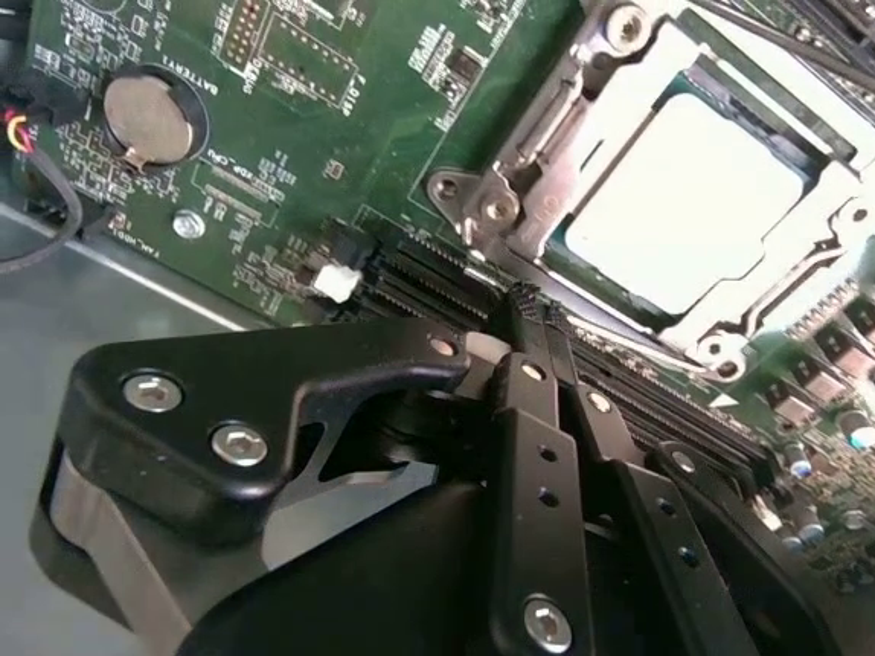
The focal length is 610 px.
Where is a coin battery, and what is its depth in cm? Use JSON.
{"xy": [141, 115], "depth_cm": 13.6}
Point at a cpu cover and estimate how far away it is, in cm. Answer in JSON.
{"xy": [526, 160], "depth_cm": 13.6}
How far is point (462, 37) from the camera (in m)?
0.128
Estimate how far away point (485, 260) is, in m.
0.157
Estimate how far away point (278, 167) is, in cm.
14.7
